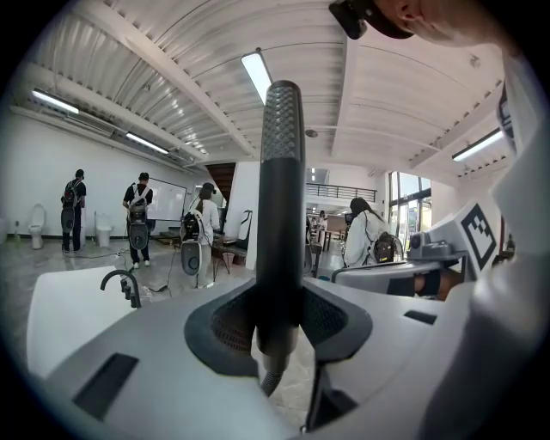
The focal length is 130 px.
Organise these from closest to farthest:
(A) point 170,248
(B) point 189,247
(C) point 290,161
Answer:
1. (C) point 290,161
2. (B) point 189,247
3. (A) point 170,248

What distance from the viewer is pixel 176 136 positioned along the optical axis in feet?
7.97

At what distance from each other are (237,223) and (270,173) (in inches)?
140.84

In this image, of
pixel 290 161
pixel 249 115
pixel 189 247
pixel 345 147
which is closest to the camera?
pixel 290 161

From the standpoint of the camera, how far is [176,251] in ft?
9.25

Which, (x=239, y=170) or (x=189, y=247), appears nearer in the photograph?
(x=189, y=247)

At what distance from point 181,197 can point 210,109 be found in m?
2.31

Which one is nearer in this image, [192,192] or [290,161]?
[290,161]

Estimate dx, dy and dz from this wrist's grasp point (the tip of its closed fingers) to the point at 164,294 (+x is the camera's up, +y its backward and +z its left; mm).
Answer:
(-978, -1138, 1464)

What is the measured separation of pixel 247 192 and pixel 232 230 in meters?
1.11

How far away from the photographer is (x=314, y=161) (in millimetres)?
2624

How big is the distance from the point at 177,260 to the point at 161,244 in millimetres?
1321

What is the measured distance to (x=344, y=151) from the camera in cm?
239.1

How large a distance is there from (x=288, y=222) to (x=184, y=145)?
4023mm

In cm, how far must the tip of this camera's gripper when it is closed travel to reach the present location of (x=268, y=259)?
4.2

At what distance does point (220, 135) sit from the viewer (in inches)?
85.46

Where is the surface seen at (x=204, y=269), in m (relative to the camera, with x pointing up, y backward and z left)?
(-0.768, -1.664, 1.023)

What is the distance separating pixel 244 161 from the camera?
3276 mm

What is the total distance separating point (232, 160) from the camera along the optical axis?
10.746 ft

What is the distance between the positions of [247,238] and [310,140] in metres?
2.79

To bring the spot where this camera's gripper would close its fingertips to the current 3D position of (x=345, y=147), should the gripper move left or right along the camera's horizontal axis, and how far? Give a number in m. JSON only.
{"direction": "right", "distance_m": 1.447}

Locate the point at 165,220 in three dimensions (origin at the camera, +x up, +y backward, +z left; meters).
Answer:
(-0.098, -2.591, 2.645)

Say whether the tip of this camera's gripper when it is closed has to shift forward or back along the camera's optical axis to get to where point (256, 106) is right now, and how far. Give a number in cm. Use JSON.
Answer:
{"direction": "forward", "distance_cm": 155.0}

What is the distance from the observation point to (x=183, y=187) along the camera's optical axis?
115.40 inches

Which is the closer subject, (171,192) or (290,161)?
(290,161)

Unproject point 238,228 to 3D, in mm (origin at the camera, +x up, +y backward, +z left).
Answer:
(-330, -3544, 1021)

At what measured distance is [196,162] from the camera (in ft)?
11.66
